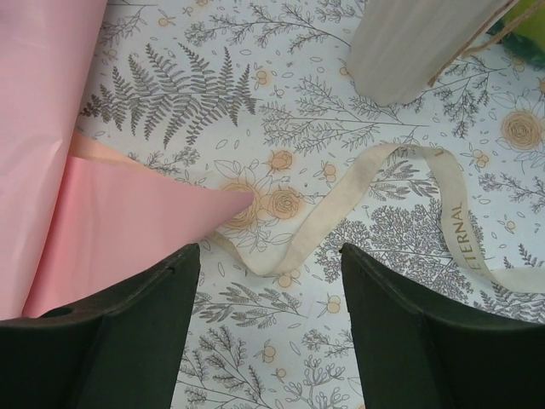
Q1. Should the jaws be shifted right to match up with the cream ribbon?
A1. Yes

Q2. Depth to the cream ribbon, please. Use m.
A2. Somewhere near 0.301 meters.

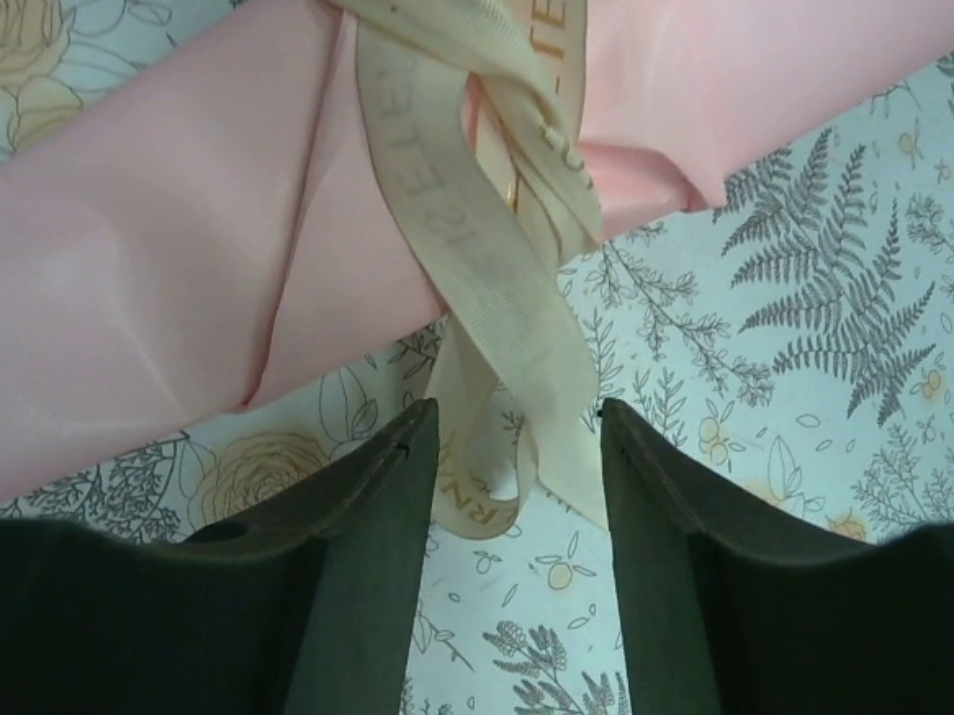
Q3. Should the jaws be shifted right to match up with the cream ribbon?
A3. No

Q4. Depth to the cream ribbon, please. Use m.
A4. Somewhere near 0.133 meters.

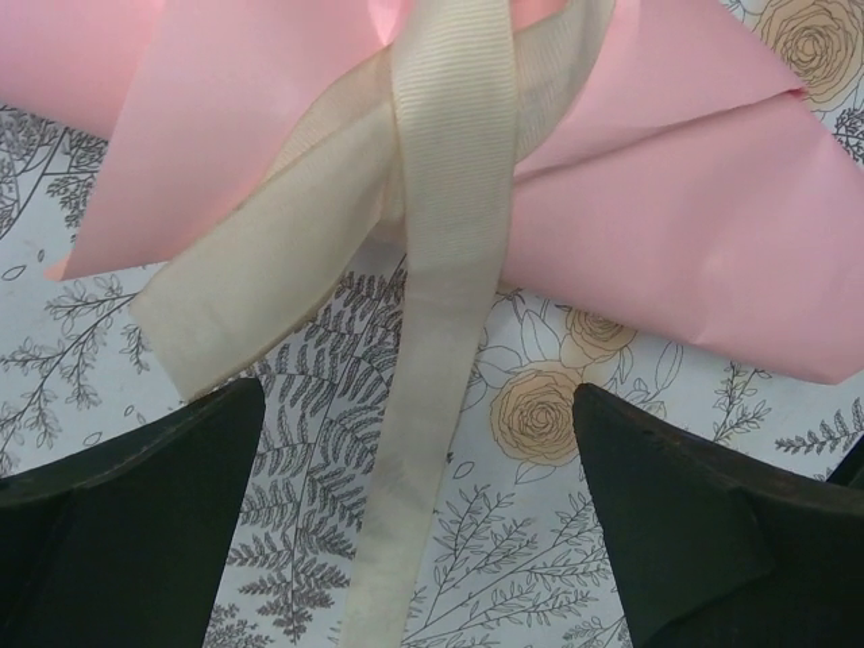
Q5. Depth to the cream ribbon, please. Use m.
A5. Somewhere near 0.103 meters.

